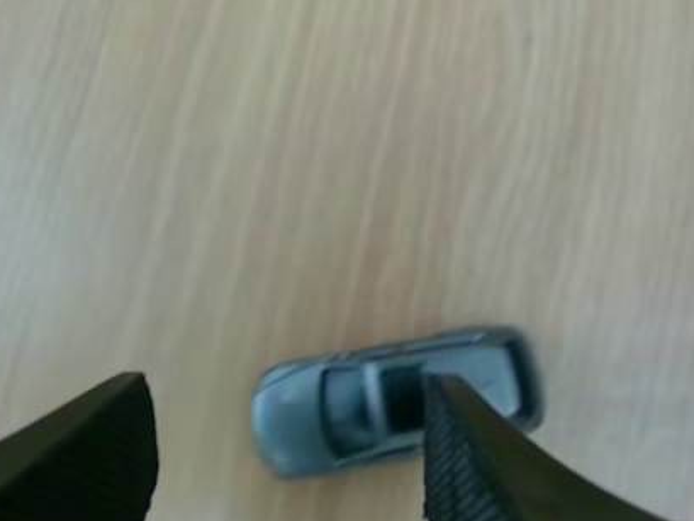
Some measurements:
Operator: how far the point at (394, 319) from the car @ (394, 401)
Use cm.
Robot: About 2.1cm.
Operator: how far the point at (598, 414) from the point at (370, 175)
Use cm.
Robot: About 8.3cm.
Operator: how far the point at (669, 94) from the point at (121, 236)
Use cm.
Robot: About 14.9cm.
Operator: how far the point at (233, 306) from the point at (404, 455)
Use cm.
Robot: About 5.6cm.
